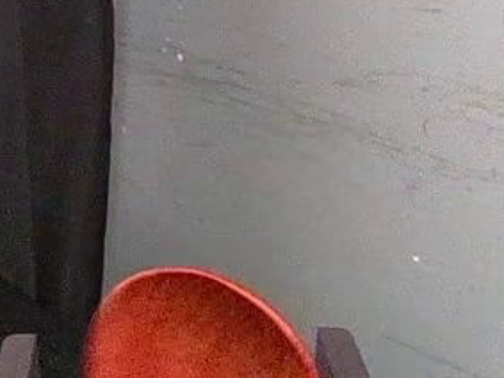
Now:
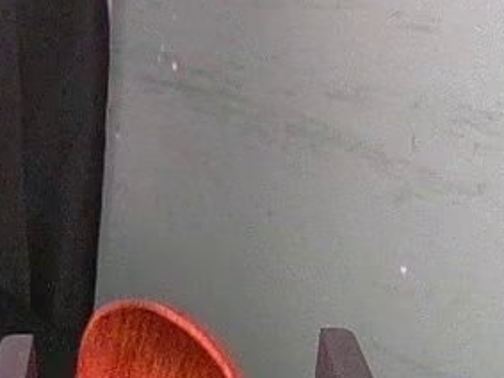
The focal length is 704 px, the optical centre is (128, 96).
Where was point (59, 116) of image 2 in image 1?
[64, 110]
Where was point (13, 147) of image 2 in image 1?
[17, 142]
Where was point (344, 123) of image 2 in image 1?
[353, 111]
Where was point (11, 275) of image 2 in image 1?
[17, 272]
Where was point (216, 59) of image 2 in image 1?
[222, 49]
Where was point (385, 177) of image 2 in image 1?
[396, 164]
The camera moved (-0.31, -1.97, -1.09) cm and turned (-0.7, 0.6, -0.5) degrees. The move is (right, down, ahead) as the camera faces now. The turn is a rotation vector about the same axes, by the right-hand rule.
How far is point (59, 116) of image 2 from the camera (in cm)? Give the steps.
Same point in image 1: (64, 110)
Lens distortion: small
With the camera's turn undone = (64, 110) rotated by (0.7, -0.6, 0.5) degrees = (56, 101)
Disparity in y = 101 - 116 = -15 px
Pixels from centre = 101 - 96 = 5 px
Depth = (focal length · move down - pixels from centre · move ahead) / disparity = (704 · (-1.97) - 5 · (-1.09)) / (-15) = (-1386.88 - (-5.45)) / (-15) = -1381.43 / (-15) = 92.1 cm
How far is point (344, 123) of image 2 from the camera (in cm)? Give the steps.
Same point in image 1: (353, 111)
Lens distortion: small
With the camera's turn undone = (353, 111) rotated by (0.7, -0.6, 0.5) degrees = (345, 104)
Disparity in y = 104 - 123 = -19 px
Pixels from centre = 104 - 96 = 8 px
Depth = (focal length · move down - pixels from centre · move ahead) / disparity = (704 · (-1.97) - 8 · (-1.09)) / (-19) = (-1386.88 - (-8.72)) / (-19) = -1378.16 / (-19) = 72.5 cm
